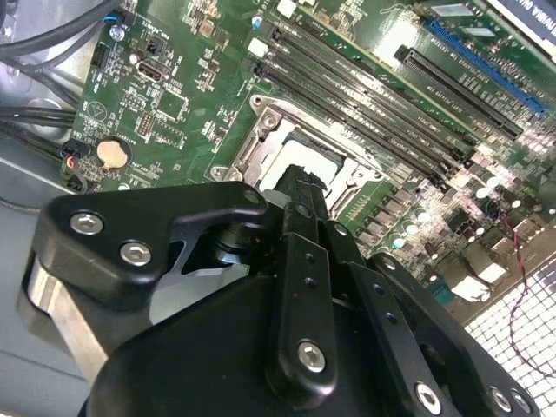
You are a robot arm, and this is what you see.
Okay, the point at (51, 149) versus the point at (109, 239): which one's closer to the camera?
the point at (109, 239)
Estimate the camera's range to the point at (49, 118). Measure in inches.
~9.1 inches
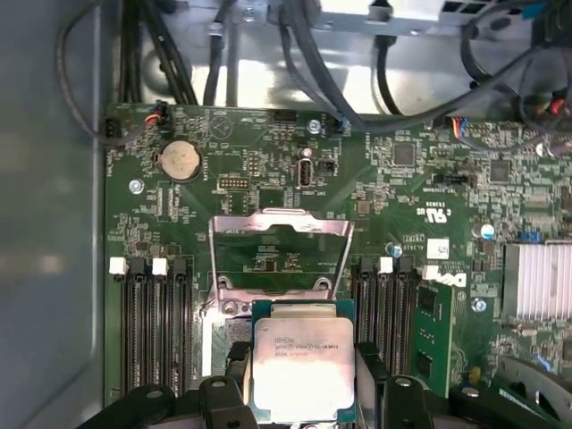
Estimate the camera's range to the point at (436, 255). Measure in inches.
~8.0 inches
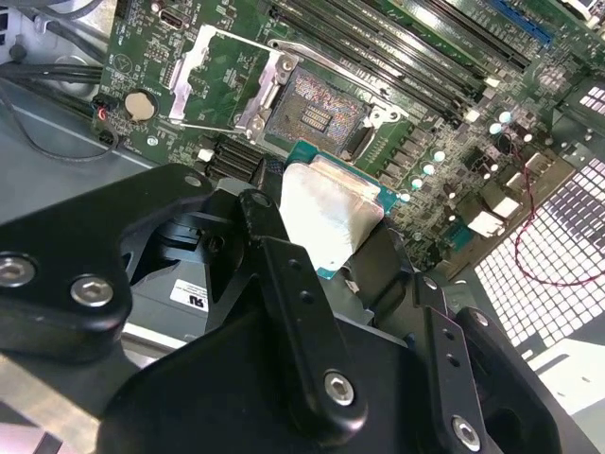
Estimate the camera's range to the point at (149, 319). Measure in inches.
~7.4 inches
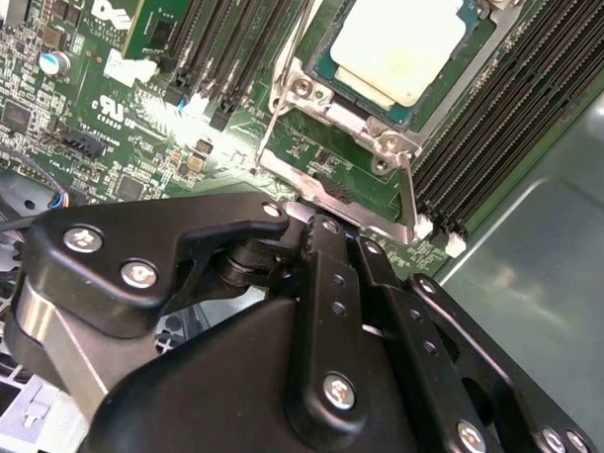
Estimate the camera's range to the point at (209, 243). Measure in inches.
~3.7 inches
